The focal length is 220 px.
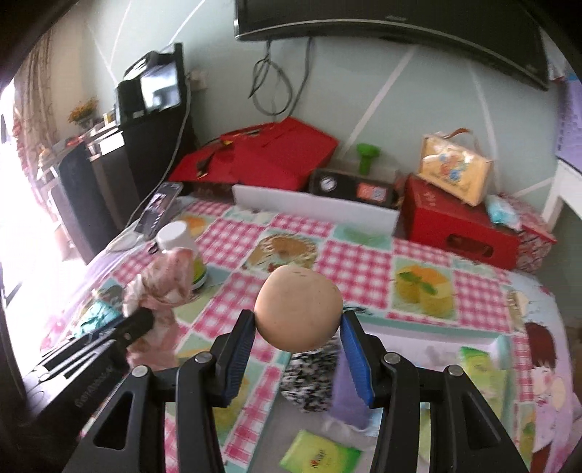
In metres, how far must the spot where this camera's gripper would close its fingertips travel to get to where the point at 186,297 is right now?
0.096

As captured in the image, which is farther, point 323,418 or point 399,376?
point 323,418

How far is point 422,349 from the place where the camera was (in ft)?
0.783

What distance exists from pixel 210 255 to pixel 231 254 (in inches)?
1.63

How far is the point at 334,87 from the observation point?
553 mm

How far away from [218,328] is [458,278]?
0.405 meters

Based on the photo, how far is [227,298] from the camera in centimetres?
32.1

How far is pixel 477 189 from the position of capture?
1.325ft

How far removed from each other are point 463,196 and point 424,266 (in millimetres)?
291

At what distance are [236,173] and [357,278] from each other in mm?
411

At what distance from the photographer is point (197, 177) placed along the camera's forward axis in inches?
24.32

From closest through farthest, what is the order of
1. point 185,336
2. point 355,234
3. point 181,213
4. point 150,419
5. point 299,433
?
1. point 150,419
2. point 299,433
3. point 185,336
4. point 355,234
5. point 181,213

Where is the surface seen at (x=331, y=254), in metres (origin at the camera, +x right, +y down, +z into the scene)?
(0.062, -0.003, 0.383)

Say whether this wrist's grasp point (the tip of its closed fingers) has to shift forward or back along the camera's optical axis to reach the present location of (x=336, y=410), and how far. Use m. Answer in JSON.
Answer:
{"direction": "forward", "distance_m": 0.032}

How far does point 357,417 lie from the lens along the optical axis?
0.162 m

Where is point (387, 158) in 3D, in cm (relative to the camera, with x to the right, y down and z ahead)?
(30.1, -31.8, 63.5)

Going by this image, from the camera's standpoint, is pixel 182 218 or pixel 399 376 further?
pixel 182 218

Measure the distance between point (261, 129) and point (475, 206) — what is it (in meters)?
0.661

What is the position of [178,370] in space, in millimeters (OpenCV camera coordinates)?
(-45, 44, 69)

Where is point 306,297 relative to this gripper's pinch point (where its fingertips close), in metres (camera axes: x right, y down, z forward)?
(0.005, -0.015, -0.013)

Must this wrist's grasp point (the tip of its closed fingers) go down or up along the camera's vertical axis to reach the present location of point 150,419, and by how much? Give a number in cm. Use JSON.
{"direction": "down", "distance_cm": 1.8}

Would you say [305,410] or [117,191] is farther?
[117,191]

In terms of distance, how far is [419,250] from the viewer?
38.5 centimetres

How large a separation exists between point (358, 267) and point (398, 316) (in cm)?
10.8

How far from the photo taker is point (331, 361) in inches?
8.38

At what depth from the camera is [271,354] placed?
25.3 cm

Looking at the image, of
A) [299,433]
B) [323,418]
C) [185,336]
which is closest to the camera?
[299,433]
